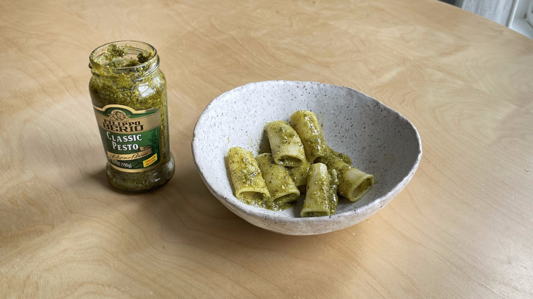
real length of the speckled bowl seen at <342, 134>?
A) 0.203 m B) 0.097 m C) 0.886 m D) 0.424 m
A) 0.203 m
real length of the rigatoni pasta seen at <246, 175>?
A) 0.015 m B) 0.085 m C) 0.027 m D) 0.047 m
D) 0.047 m
real length of the pesto jar seen at <131, 115>?
A) 0.060 m B) 0.030 m C) 0.119 m
C) 0.119 m
How wide is the pesto jar seen at <131, 115> from the gripper's point of view?
A) 0.056 m B) 0.027 m C) 0.039 m
A) 0.056 m
Which is more close to camera, the speckled bowl seen at <342, 134> or the pesto jar seen at <131, 115>?
A) the pesto jar B) the speckled bowl
A) the pesto jar
